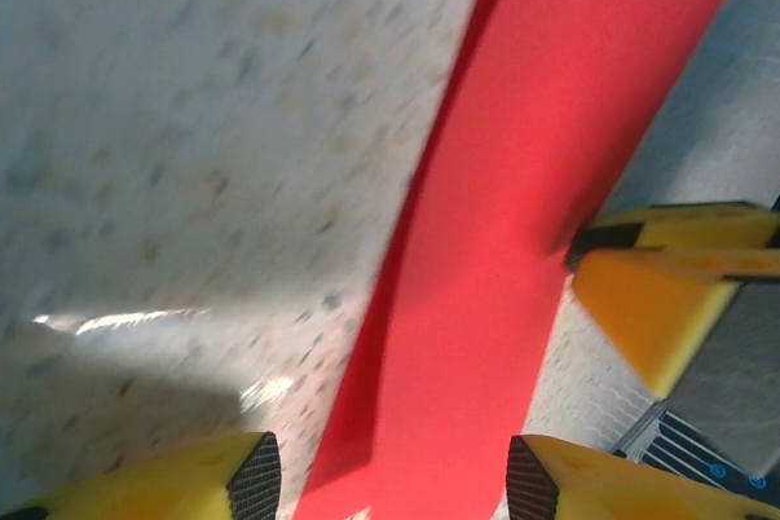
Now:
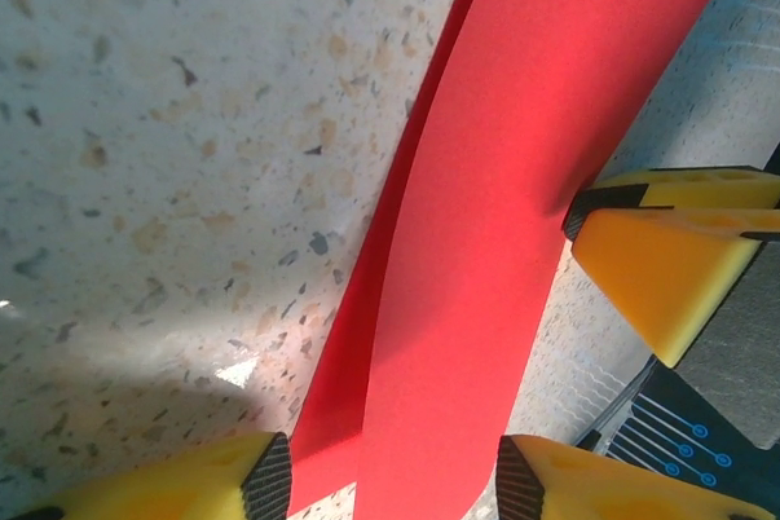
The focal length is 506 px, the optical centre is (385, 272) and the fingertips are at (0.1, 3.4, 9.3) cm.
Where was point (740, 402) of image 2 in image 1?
[731, 433]
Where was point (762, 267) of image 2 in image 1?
[743, 307]
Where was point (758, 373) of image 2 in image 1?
[746, 406]
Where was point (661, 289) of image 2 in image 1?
[652, 326]
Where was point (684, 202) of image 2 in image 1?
[677, 241]
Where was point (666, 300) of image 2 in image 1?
[657, 337]
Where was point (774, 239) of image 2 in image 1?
[754, 281]
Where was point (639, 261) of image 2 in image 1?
[631, 300]
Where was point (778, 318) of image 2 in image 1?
[760, 355]
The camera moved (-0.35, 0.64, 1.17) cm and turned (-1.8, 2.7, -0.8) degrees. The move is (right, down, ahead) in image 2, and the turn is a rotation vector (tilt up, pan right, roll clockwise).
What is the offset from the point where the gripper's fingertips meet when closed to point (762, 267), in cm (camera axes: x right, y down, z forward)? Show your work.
Match in image 1: (743, 307)
Lens distortion: small
Corrected for the turn = (743, 307) rotated by (1.8, -2.7, 0.8) degrees = (707, 295)
Shift in x = 707 - 762 = -55 px
Pixels from centre = 707 - 385 = 322 px
Depth = (focal length * move right - pixels from centre * move ahead) / shift = (506 * (-0.35) - 322 * 1.17) / (-55) = (-177.1 - 376.74) / (-55) = -553.84 / (-55) = 10.1 cm
Right of the camera = (x - centre x) * depth / focal length = (762 - 385) * 10.1 / 506 = 7.5 cm
Down from the camera = (y - centre y) * depth / focal length = (267 - 272) * 10.1 / 506 = -0.1 cm
From the fingertips = (right, down, depth) - fingertips = (7.5, -0.1, 10.1) - (0.1, 3.4, 9.3) = (7.4, -3.5, 0.8) cm
Between the fingers? no
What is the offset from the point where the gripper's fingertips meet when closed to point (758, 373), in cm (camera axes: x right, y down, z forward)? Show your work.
Match in image 1: (746, 406)
Lens distortion: small
Corrected for the turn = (746, 406) rotated by (1.8, -2.7, 0.8) degrees = (707, 390)
Shift in x = 707 - 758 = -51 px
Pixels from centre = 707 - 385 = 322 px
Depth = (focal length * move right - pixels from centre * move ahead) / shift = (506 * (-0.35) - 322 * 1.17) / (-51) = (-177.1 - 376.74) / (-51) = -553.84 / (-51) = 10.9 cm
Right of the camera: about 8.2 cm
Down from the camera: about 2.2 cm
From the fingertips = (right, down, depth) - fingertips = (8.2, 2.2, 10.9) - (0.1, 3.4, 9.3) = (8.1, -1.2, 1.6) cm
Between the fingers? no
